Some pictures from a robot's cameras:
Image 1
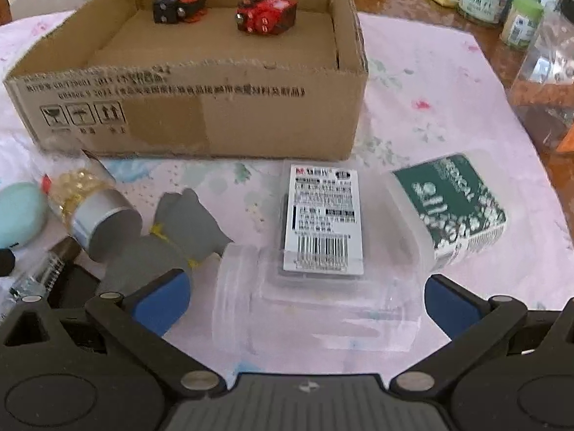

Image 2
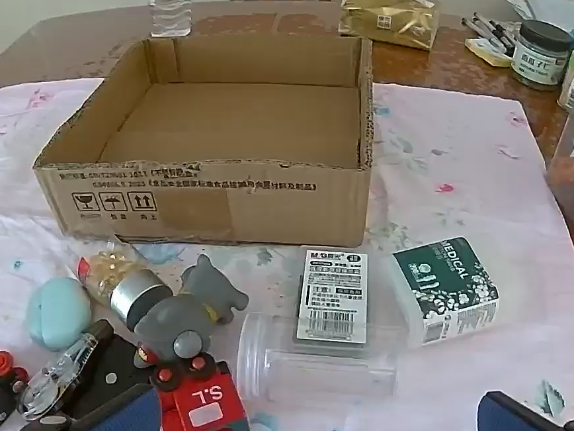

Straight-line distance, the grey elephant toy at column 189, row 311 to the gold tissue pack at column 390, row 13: 516 mm.
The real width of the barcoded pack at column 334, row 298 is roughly 45 mm.
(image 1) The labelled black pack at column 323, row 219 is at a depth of 217 mm.
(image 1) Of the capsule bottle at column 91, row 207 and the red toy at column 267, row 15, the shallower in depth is the capsule bottle.
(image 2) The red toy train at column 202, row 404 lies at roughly 263 mm from the camera.
